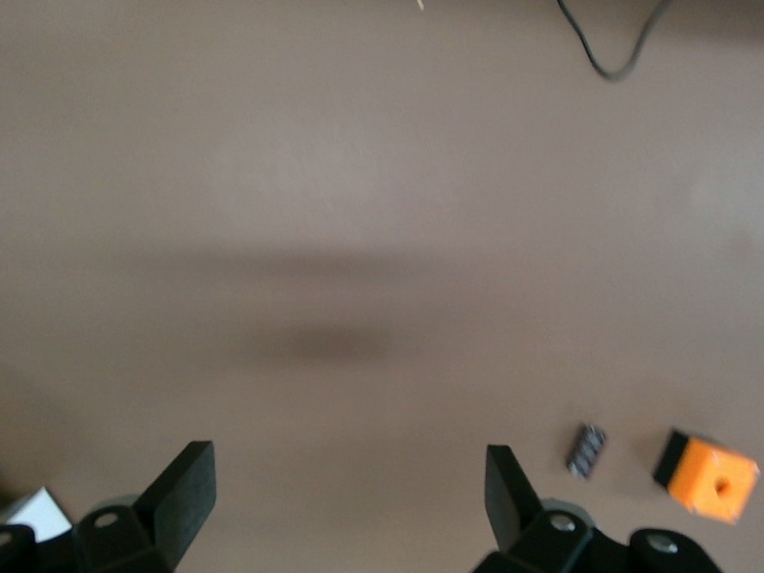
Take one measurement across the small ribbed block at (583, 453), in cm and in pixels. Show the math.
True size ≈ 6.8 cm
Edge pixels: (574, 475), (596, 426)
Size in the image = √((596 − 574)² + (475 − 426)²) = 54 px
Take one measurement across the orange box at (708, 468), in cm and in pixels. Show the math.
True size ≈ 8.7 cm
Edge pixels: (691, 510), (719, 445)
Size in the image = √((719 − 691)² + (510 − 445)²) = 71 px
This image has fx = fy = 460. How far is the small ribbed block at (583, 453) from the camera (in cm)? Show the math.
Depth = focal length × true size ÷ size in the image = 460 × 6.8 ÷ 54 = 57.9 cm
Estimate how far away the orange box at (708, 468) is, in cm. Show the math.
Depth = focal length × true size ÷ size in the image = 460 × 8.7 ÷ 71 = 56.4 cm
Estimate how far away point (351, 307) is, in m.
0.53
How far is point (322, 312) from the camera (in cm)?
52.3
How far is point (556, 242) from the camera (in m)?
0.55
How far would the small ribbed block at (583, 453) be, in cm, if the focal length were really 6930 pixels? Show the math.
Depth = focal length × true size ÷ size in the image = 6930 × 6.8 ÷ 54 = 872.7 cm
